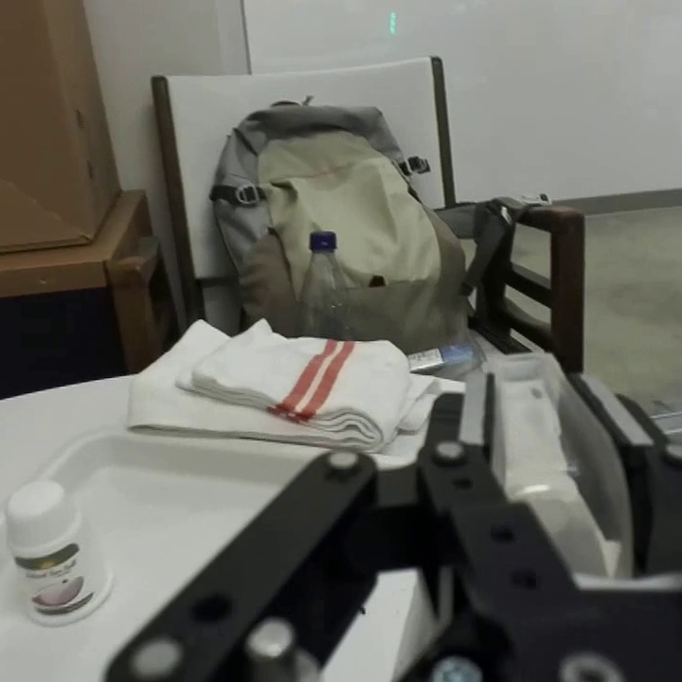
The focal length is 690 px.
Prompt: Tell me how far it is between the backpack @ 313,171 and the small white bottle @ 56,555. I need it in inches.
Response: 32.0 inches

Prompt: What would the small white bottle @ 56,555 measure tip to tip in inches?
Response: 3.1 inches

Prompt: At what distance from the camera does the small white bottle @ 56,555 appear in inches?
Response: 14.0 inches

